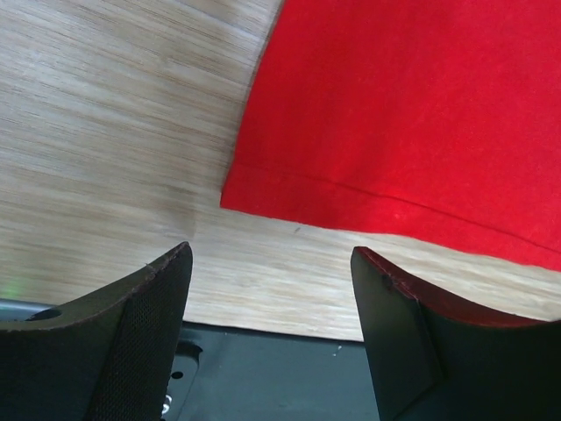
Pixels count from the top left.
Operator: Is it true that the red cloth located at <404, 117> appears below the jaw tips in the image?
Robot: no
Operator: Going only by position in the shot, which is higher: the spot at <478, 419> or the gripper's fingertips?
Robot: the gripper's fingertips
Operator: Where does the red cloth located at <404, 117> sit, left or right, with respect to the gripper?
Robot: right
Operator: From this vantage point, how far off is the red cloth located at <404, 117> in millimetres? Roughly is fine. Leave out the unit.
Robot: 150
